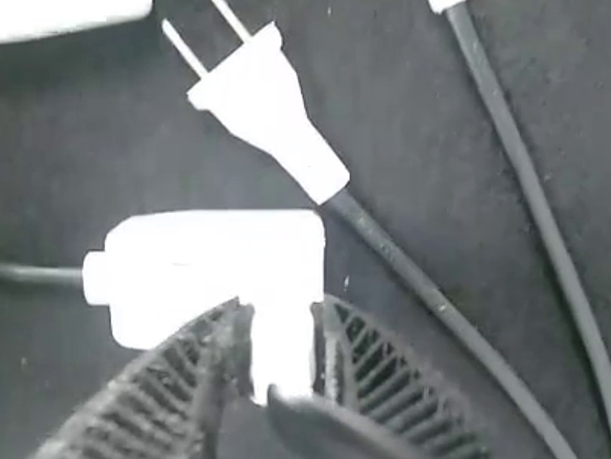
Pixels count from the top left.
Nearer to camera: point column 212, row 329, or point column 561, row 221?
point column 212, row 329
How far does point column 604, row 242 lie from the point of view of this shot? Say it as you would aloud.
seventeen centimetres
please estimate depth for point column 371, row 23
Say it as you would aloud.
sixteen centimetres
Give me the depth of point column 257, row 228. Say it as you would aloud.
fifteen centimetres
What's the depth of point column 484, row 213 in this frame? Say it as you would aloud.
seventeen centimetres
Please report the distance between the lens and point column 240, row 353. Say it as you would aloud.
twelve centimetres
